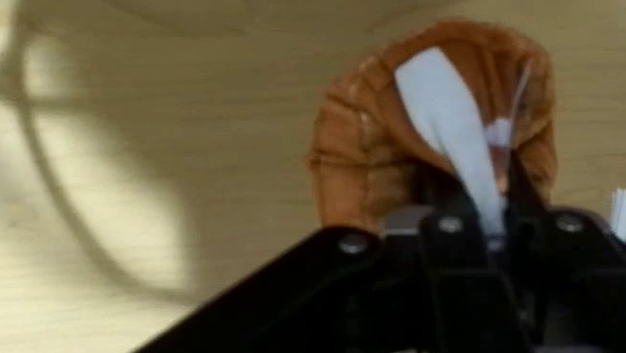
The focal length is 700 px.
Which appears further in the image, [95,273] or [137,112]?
[95,273]

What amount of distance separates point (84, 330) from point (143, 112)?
0.336ft

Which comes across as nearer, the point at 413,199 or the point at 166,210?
the point at 413,199

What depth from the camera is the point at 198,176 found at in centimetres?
27.1

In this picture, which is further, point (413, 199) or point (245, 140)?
point (245, 140)

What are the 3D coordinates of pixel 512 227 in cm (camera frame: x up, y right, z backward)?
(-1.0, 4.1, -14.0)

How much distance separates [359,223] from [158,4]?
0.122 metres

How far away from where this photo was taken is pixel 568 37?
9.99 inches

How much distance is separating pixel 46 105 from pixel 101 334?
103 millimetres

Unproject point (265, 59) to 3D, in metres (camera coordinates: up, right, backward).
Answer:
(0.043, -0.017, -0.251)

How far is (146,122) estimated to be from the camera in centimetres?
26.0

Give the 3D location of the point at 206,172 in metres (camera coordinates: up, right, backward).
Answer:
(0.002, -0.041, -0.271)

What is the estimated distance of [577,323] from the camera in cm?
10.8

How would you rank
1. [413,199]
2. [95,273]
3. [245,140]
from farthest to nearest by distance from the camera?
[95,273]
[245,140]
[413,199]

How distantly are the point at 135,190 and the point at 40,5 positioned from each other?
76mm

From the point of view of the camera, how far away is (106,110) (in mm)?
257

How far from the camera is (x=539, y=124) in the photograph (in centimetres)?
15.8

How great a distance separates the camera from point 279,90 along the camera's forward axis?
0.257 m

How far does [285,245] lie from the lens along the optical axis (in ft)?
0.942

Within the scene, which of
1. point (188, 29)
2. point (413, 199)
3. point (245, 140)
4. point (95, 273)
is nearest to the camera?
point (413, 199)

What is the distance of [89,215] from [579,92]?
196 mm

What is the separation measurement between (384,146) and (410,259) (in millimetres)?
42

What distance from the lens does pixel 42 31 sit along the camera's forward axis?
0.799ft
